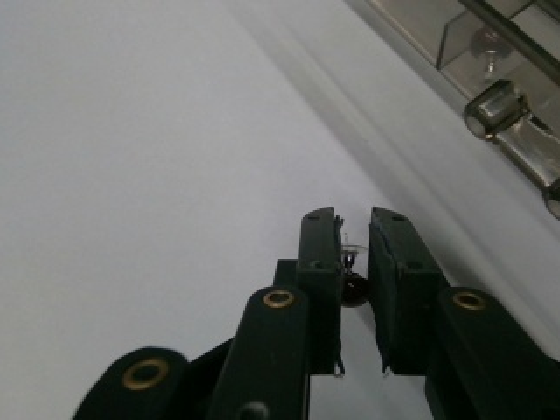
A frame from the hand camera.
### depth from camera for the spot at pixel (252, 242)
1) 13.6 cm 2) 20.2 cm 3) 30.0 cm
1

### What's the z-distance of the spot at pixel (55, 27) from the camera?
1) 11.8 cm 2) 7.4 cm 3) 18.9 cm
3

### For the log: distance between the spot at pixel (366, 132) and the spot at pixel (434, 69)?
1) 15.5 cm 2) 7.5 cm 3) 31.9 cm 4) 3.7 cm
4

### What is the depth value of the spot at pixel (329, 27)?
1) 9.7 cm 2) 15.6 cm 3) 3.7 cm 4) 6.0 cm
2

